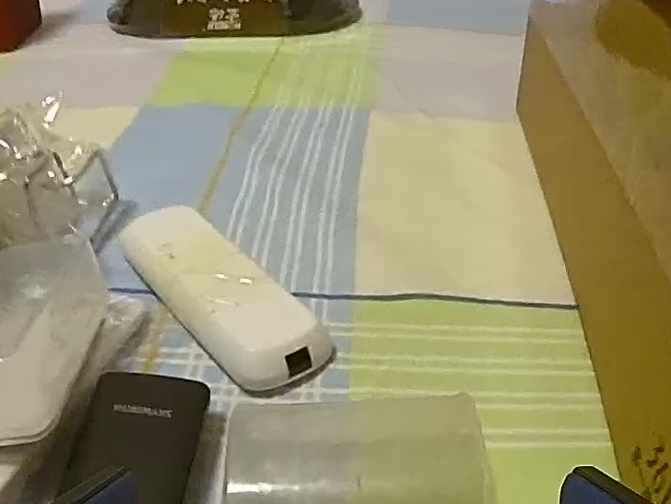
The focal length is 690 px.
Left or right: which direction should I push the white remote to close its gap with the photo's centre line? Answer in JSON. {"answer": "right"}
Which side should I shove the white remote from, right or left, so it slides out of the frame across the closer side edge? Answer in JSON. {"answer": "right"}
